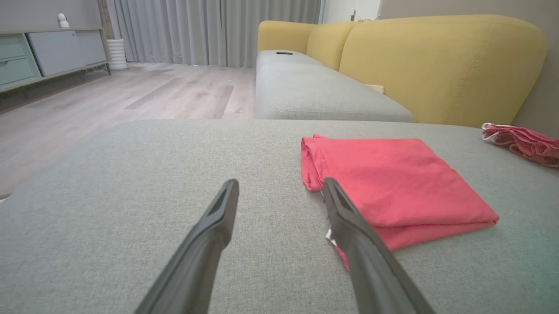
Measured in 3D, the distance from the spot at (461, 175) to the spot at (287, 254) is 31.2 cm.
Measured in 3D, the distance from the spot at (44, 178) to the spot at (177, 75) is 284.0 cm.
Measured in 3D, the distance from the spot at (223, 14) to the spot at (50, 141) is 305.9 cm.
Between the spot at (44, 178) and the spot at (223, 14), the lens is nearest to the spot at (44, 178).
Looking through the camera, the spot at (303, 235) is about 22.2 cm away.
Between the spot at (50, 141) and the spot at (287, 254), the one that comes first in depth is the spot at (287, 254).
